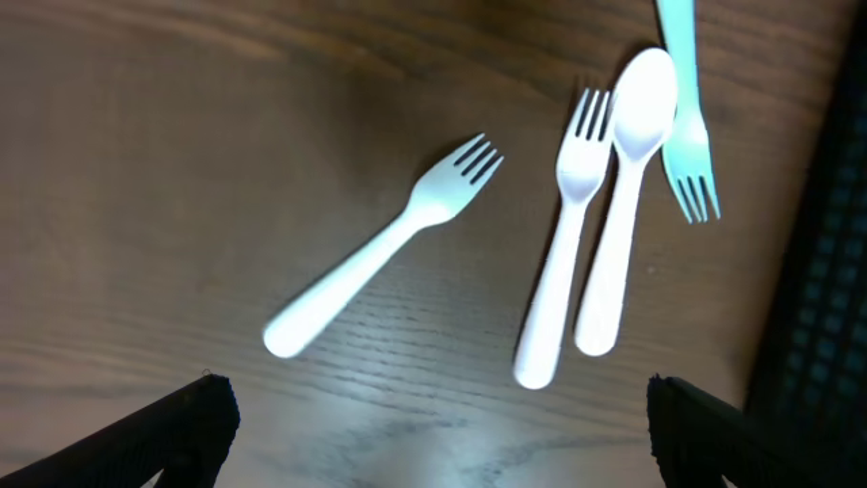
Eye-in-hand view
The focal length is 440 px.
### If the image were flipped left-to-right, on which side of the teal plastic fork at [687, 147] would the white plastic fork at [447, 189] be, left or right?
Right.

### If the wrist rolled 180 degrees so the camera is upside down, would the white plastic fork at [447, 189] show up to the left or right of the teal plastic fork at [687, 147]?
Right.

